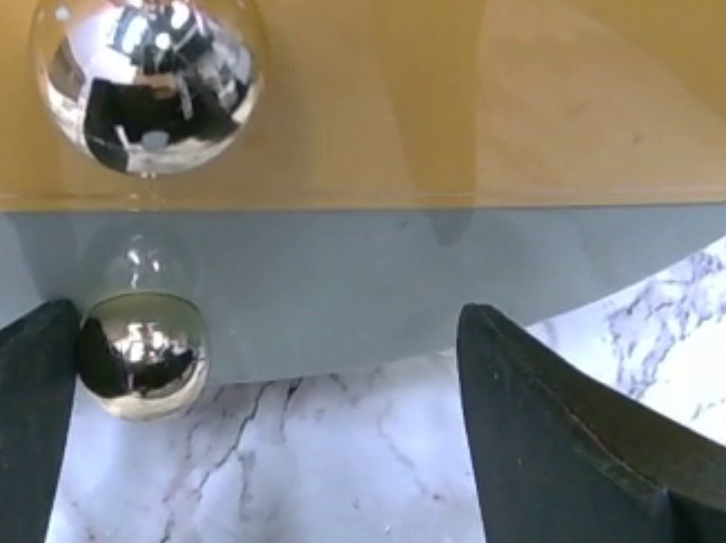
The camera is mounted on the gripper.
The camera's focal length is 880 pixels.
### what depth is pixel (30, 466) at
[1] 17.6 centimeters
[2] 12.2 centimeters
2

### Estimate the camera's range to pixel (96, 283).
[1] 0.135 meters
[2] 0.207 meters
1

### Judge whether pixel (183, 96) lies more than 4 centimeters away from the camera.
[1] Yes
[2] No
1

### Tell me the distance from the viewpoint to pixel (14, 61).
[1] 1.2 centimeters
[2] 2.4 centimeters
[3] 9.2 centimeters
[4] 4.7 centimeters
3

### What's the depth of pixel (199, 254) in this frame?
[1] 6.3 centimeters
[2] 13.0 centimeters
2

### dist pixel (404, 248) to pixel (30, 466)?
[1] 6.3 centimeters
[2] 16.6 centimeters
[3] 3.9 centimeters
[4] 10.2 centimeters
1

